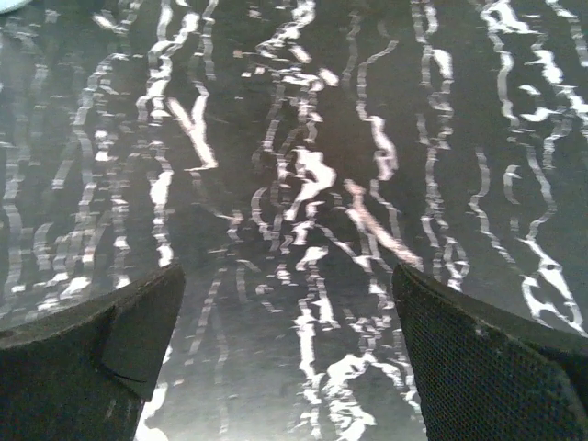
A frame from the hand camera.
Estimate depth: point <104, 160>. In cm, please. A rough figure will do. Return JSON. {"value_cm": 31}
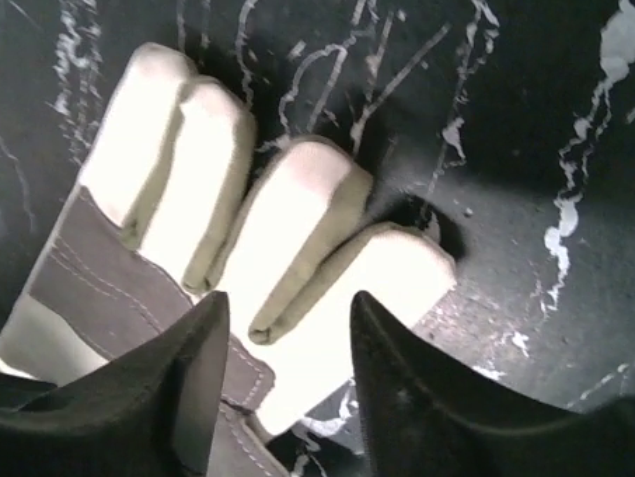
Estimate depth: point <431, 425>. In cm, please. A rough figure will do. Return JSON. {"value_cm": 6}
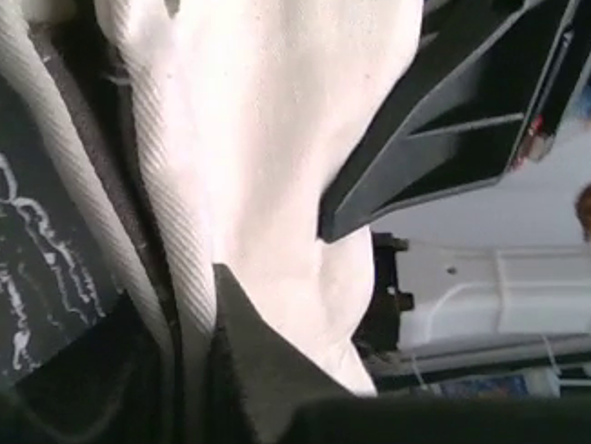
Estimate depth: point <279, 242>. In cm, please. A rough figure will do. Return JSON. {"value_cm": 18}
